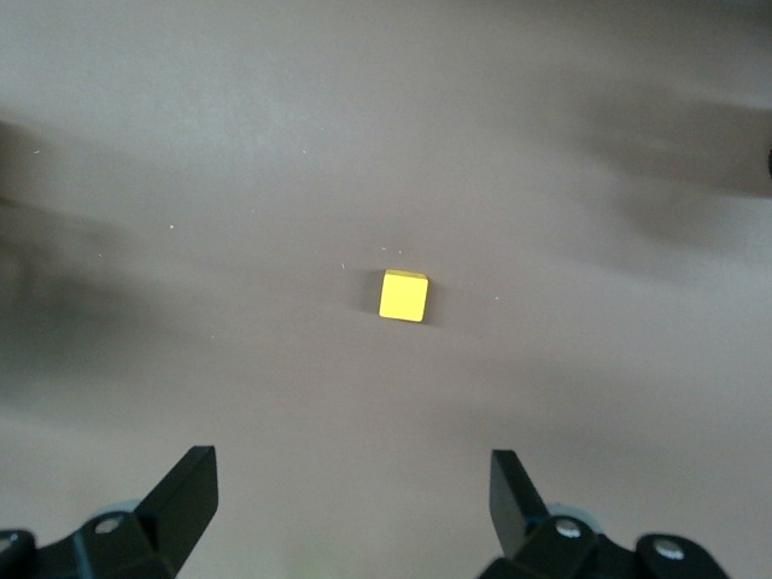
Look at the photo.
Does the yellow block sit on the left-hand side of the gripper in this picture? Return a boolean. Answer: false
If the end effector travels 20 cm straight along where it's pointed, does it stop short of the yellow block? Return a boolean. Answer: true
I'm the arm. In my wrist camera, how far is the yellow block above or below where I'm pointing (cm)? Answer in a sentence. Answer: The vertical component of the yellow block's offset from the gripper axis, in the wrist image, is 1 cm up.
